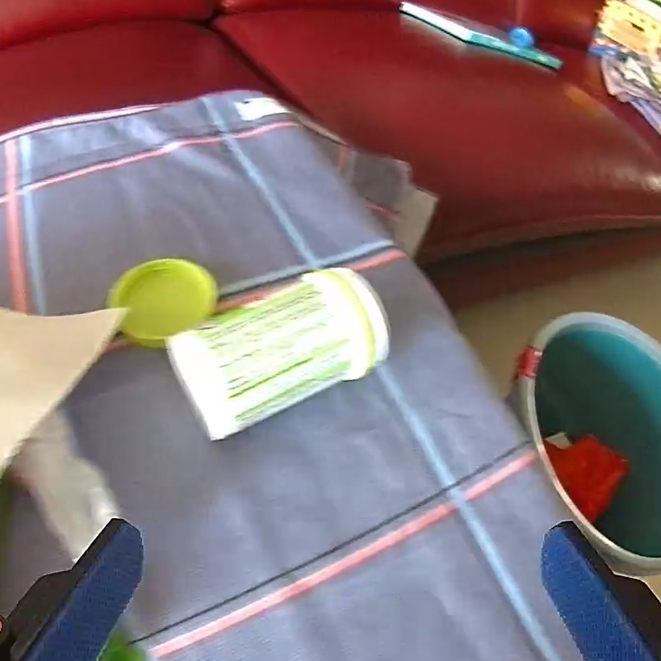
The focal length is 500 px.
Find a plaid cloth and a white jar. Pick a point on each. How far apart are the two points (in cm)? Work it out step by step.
Plaid cloth: at (321, 593), depth: about 20.2 cm
White jar: at (281, 351), depth: about 20.3 cm
Difference across the image: about 10.5 cm
Depth difference = 20.3 - 20.2 = 0.1 cm
Straight-line distance = sqrt(difference across the image^2 + depth difference^2) = sqrt(10.5^2 + 0.1^2) = 10.5 cm
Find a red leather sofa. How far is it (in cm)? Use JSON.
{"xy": [31, 28], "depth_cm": 50.8}
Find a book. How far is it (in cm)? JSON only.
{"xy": [474, 32], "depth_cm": 68.5}
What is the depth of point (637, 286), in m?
1.17
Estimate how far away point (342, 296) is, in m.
0.21
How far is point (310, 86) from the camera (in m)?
0.54
